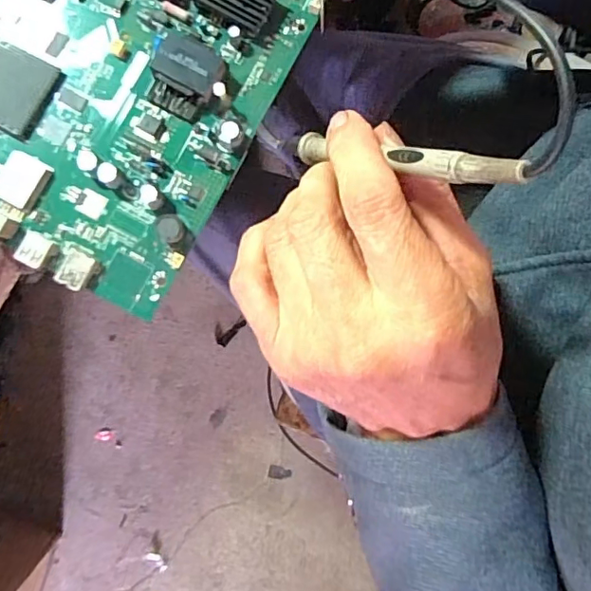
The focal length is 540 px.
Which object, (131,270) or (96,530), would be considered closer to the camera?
(131,270)

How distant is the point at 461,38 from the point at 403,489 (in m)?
0.450

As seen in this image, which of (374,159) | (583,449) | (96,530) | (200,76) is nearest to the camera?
(374,159)

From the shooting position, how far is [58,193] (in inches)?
9.93

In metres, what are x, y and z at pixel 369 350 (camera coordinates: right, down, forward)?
(0.023, 0.016, 0.183)

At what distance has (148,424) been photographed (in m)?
0.989

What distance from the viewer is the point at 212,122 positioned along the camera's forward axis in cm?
25.8

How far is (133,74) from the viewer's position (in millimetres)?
253

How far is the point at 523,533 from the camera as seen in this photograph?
245 mm

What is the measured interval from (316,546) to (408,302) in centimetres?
92.0

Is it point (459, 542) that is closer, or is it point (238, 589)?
point (459, 542)

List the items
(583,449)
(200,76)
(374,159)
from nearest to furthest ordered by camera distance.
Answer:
(374,159)
(583,449)
(200,76)

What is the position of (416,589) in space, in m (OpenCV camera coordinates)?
(0.051, 0.123, 0.259)

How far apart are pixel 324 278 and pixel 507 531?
138 mm

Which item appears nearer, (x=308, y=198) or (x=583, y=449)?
(x=308, y=198)

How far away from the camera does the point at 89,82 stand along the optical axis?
0.252 meters

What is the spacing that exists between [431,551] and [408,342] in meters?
0.113

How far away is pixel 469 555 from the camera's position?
243 millimetres

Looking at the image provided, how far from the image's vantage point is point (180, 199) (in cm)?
25.7

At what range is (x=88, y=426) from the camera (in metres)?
0.977

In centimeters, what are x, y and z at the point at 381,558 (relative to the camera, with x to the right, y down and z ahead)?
(3.9, 11.8, 27.5)

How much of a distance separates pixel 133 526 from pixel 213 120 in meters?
0.899

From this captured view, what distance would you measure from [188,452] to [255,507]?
148 millimetres
